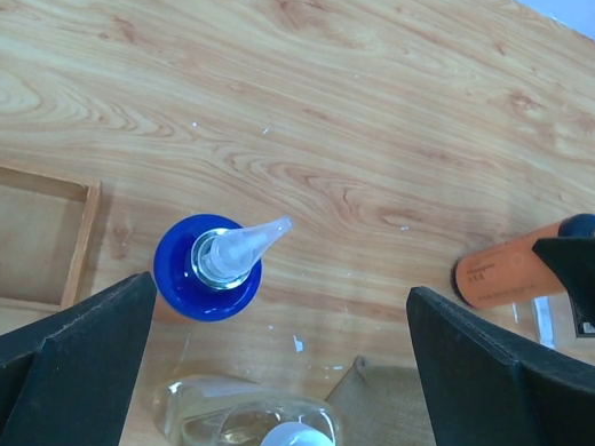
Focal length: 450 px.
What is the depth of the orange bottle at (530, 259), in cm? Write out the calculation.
True span ≈ 4.9 cm
Endpoints: (522, 237), (543, 294)
Span in the image = √((543 - 522)² + (294 - 237)²) = 61 px
Depth = focal length · true span / span in the image = 450 · 4.9 / 61 = 36.1 cm
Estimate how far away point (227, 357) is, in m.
0.353
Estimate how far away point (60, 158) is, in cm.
33.8
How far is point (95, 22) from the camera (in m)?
0.369
